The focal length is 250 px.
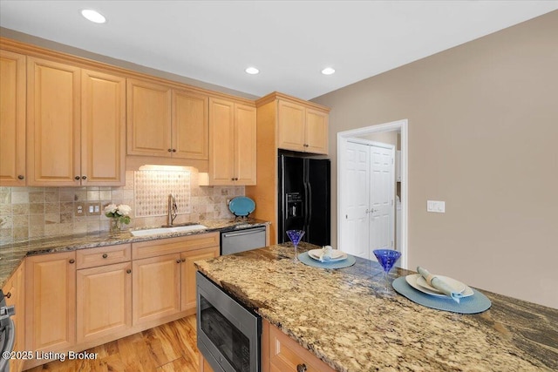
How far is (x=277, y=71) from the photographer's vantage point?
2.79 metres

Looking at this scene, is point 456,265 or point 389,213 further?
point 389,213

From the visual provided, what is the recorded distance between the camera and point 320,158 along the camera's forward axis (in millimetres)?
3611

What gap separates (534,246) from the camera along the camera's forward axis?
1.90 m

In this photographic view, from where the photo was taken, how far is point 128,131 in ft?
7.64

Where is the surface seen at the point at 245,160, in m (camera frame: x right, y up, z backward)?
(-0.42, 0.32, -3.13)

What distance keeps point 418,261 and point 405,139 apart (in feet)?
4.16

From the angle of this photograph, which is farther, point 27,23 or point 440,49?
point 440,49

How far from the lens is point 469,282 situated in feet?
7.23

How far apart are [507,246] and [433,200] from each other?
2.09ft

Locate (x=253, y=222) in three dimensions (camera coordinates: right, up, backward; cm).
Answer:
(-31, -44, -298)

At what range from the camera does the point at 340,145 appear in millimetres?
3346

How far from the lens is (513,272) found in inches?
78.5

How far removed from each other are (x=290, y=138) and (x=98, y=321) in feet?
8.41

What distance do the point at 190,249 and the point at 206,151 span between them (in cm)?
109

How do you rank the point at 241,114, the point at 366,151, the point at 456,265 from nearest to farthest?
the point at 456,265 → the point at 241,114 → the point at 366,151

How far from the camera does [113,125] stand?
7.41 ft

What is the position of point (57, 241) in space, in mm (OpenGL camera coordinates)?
(-1792, -452, -2020)

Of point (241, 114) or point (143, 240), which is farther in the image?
point (241, 114)

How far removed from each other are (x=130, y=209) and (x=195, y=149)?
34.9 inches

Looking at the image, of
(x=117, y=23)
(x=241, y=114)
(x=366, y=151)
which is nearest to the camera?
(x=117, y=23)

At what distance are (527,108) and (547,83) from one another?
197 millimetres

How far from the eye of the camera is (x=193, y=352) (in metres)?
2.05
